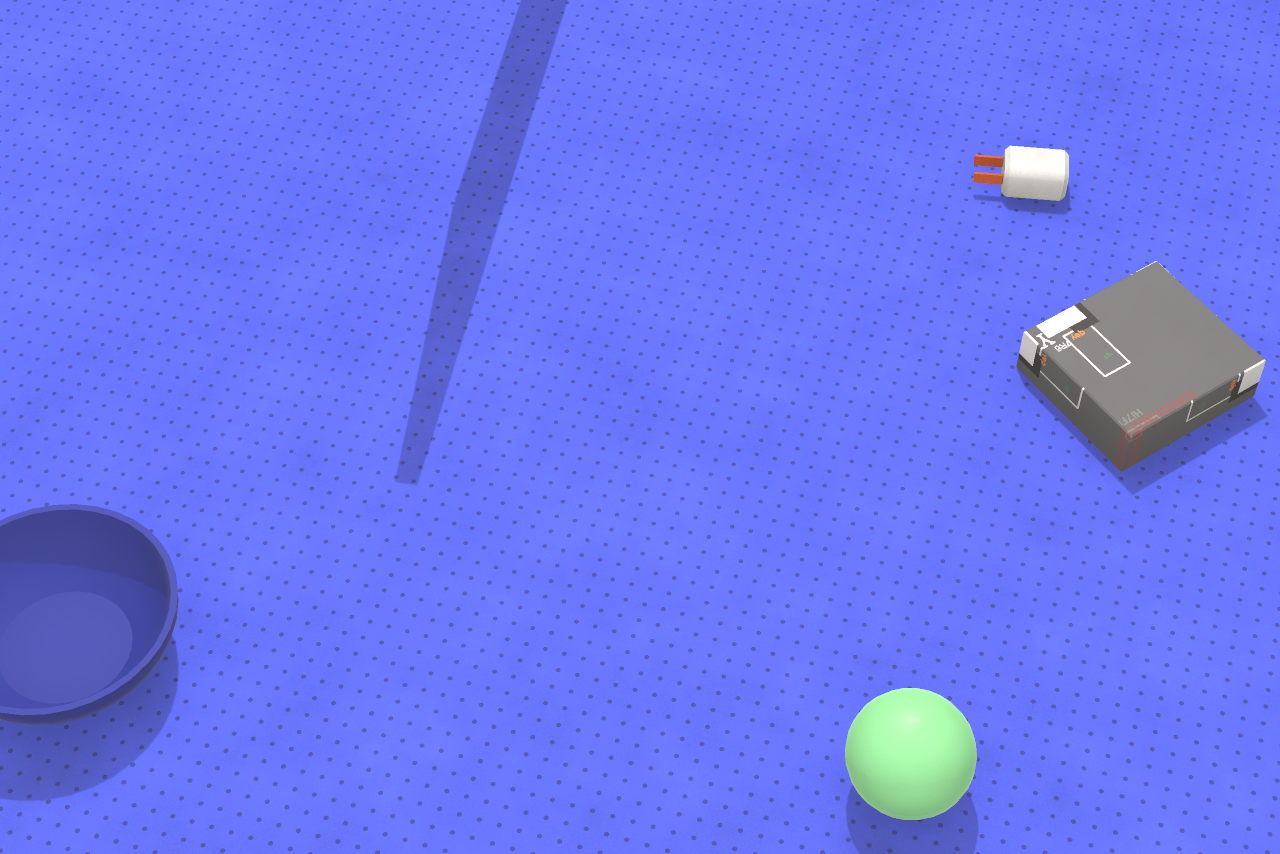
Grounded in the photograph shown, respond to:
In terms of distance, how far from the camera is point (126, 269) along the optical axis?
1100 mm

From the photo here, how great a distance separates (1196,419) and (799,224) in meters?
0.226

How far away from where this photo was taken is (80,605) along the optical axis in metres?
0.968

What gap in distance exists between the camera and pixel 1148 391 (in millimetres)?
1015

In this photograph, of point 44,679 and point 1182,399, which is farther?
point 1182,399

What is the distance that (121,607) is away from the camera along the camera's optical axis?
0.967 meters

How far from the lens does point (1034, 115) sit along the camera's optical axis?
46.06 inches

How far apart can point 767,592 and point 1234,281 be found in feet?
1.004

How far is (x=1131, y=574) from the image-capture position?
3.227 ft

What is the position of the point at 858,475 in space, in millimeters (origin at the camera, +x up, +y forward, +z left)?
(-23, 1019, -102)

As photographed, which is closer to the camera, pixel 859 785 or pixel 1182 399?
pixel 859 785

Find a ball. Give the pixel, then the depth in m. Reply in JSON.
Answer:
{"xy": [910, 754], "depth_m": 0.869}

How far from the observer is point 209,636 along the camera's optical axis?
963 mm

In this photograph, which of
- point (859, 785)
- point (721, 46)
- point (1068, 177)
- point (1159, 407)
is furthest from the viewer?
point (721, 46)

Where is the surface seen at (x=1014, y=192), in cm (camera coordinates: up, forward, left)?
(12.1, 112.3, -19.3)

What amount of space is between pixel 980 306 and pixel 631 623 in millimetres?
255

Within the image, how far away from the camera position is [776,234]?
1.115 meters

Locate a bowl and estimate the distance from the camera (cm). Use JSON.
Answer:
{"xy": [79, 611], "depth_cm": 96.6}

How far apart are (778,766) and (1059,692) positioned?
0.128 metres
